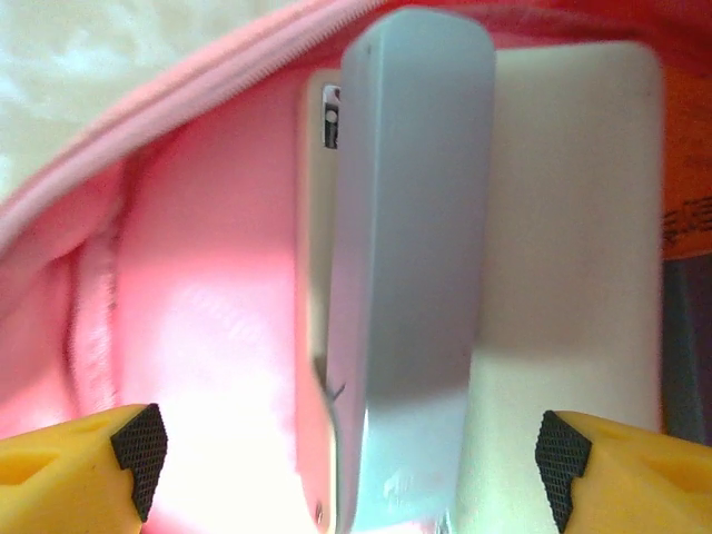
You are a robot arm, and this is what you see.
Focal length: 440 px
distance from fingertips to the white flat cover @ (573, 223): 9 cm.
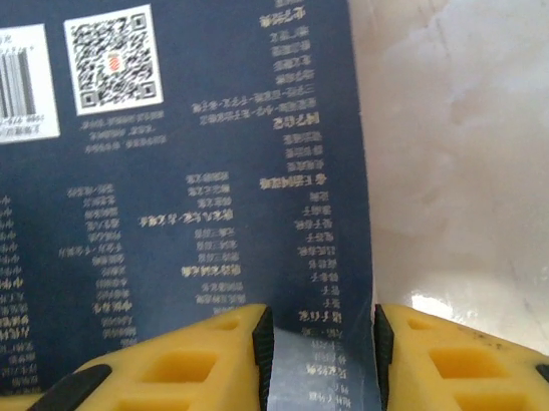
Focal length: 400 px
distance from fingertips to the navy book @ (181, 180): 5 cm.
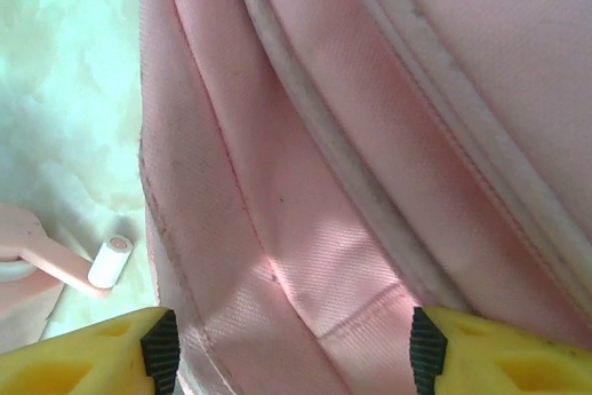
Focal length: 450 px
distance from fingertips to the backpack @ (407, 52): 6 cm.
